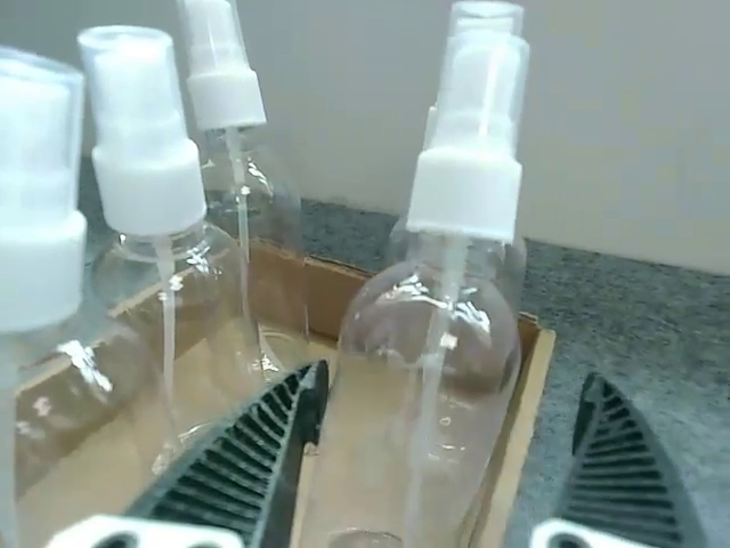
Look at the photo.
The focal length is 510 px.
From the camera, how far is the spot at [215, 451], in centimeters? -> I'd say 9.0 centimeters.
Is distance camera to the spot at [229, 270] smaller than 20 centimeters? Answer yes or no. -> Yes
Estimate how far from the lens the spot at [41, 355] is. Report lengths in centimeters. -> Estimated at 9.3 centimeters.
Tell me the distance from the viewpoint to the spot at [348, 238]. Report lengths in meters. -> The spot at [348, 238] sits about 0.324 meters away.
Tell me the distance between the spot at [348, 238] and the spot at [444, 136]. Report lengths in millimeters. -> About 201 millimeters.
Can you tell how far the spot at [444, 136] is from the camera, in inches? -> About 5.0 inches.
